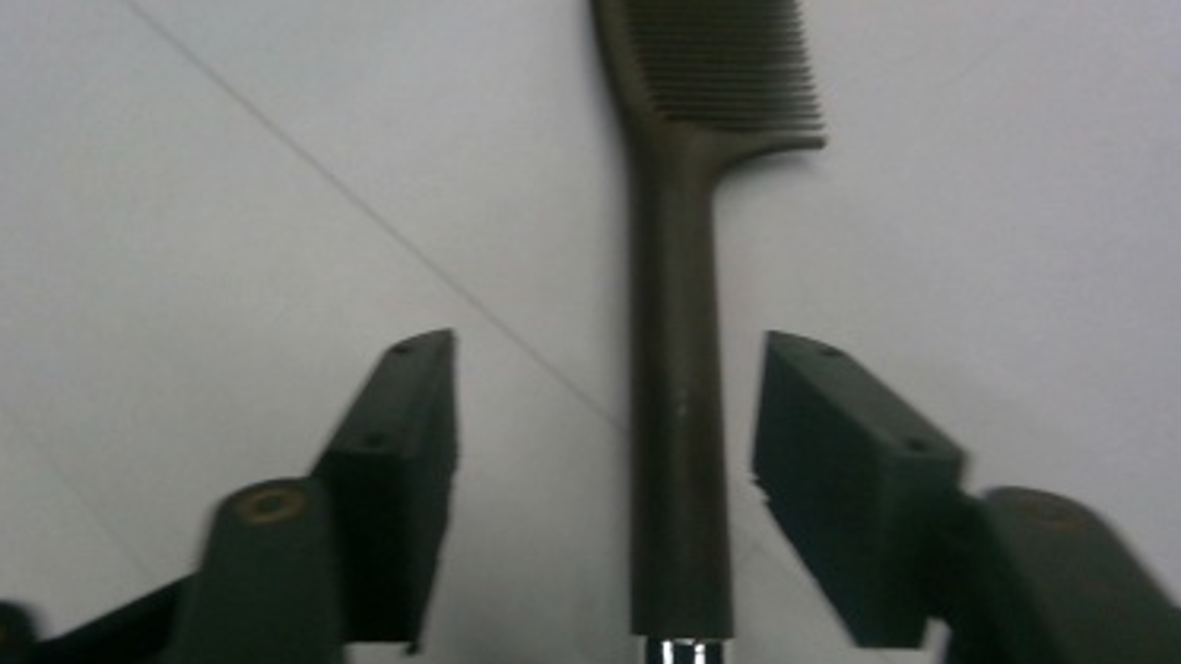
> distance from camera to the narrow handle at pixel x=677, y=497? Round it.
13 cm
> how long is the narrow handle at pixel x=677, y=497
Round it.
10 cm
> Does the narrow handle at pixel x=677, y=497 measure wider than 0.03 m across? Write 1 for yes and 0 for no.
0
